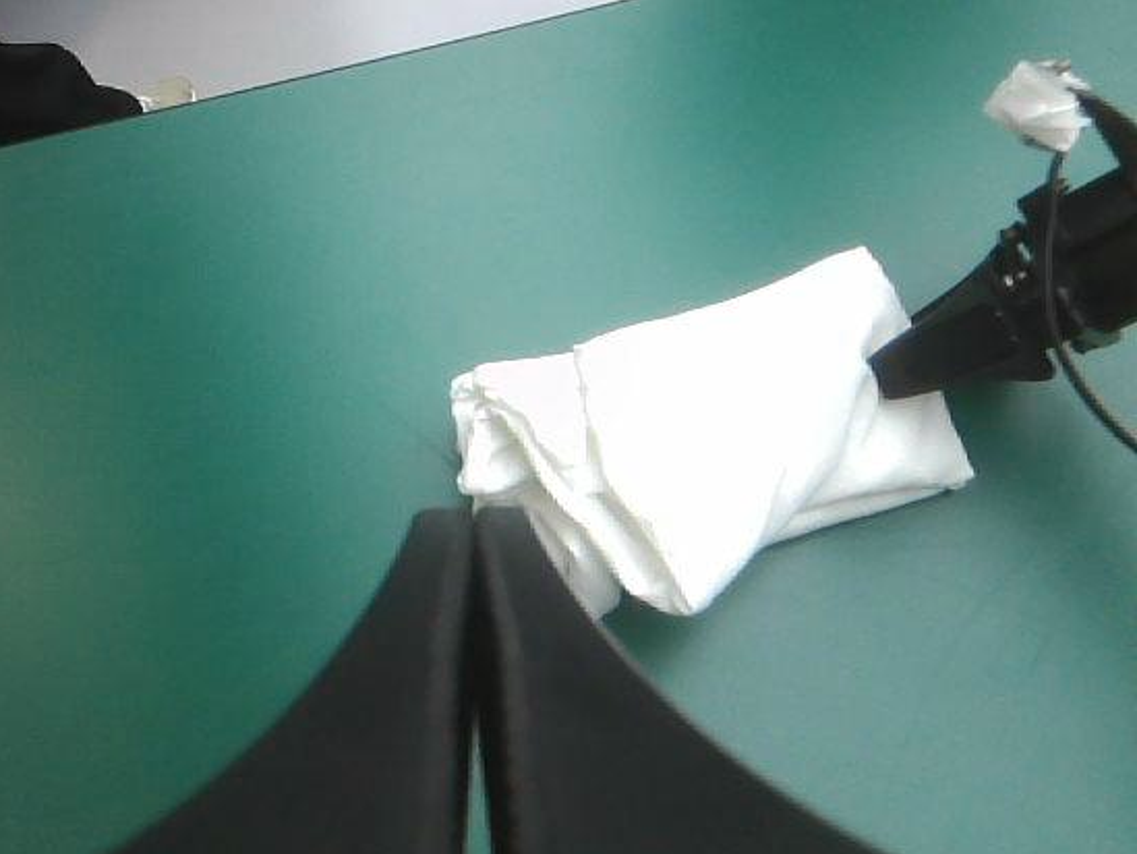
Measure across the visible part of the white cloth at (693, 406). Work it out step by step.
Real size ~ 12.1 cm
Endpoints: (666, 320), (743, 566)
Size in pixels = sqrt((743 - 666)**2 + (566 - 320)**2) = 258 px
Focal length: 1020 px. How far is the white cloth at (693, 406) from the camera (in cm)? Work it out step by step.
Depth = focal length * real size / size in pixels = 1020 * 12.1 / 258 = 47.8 cm
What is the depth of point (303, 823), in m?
0.062
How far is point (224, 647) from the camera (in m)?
0.468
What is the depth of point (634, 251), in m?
0.568
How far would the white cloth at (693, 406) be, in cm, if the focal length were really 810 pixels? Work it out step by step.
Depth = focal length * real size / size in pixels = 810 * 12.1 / 258 = 38.0 cm
